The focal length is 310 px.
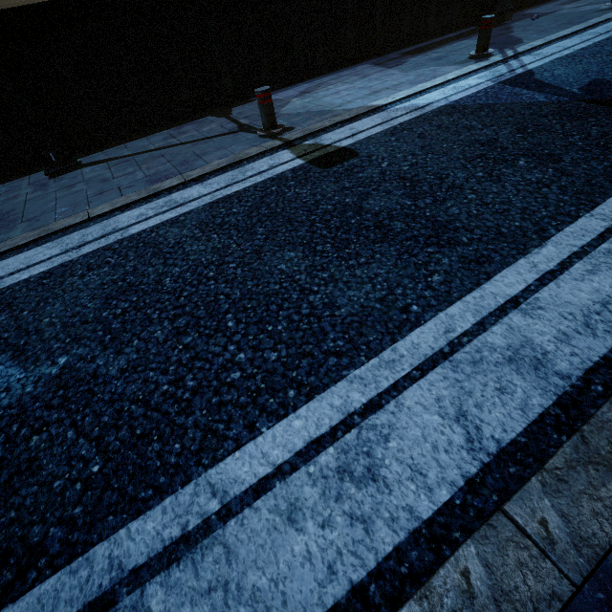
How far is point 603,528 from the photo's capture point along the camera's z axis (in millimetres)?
1115

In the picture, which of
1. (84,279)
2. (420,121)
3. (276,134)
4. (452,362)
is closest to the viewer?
(452,362)

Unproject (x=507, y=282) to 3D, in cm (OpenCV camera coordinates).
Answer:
(133, -15, 202)

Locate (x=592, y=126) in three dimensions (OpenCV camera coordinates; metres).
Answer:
(3.15, -1.97, 3.37)

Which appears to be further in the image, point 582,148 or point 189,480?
point 582,148

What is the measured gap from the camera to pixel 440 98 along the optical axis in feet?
15.9

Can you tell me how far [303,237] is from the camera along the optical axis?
2.74 meters

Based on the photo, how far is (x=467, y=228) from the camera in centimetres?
248

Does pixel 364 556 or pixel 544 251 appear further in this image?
pixel 544 251

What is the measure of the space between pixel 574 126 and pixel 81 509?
5.42 meters

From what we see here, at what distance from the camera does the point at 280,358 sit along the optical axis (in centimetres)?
188

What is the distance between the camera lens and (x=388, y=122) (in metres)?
4.44

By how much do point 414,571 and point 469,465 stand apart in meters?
0.48

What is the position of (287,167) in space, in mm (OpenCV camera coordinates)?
(-237, -1753, 3883)

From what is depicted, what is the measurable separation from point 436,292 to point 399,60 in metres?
7.82

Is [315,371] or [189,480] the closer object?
[189,480]

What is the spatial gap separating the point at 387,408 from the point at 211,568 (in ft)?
3.32

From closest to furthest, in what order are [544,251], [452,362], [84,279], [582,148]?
[452,362]
[544,251]
[84,279]
[582,148]

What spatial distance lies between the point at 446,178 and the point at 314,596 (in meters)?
3.36

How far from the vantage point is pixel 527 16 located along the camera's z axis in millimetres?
8609

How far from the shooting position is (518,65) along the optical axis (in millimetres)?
5430

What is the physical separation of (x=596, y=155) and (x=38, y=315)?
5262 mm

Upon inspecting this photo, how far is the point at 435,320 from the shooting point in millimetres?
1894
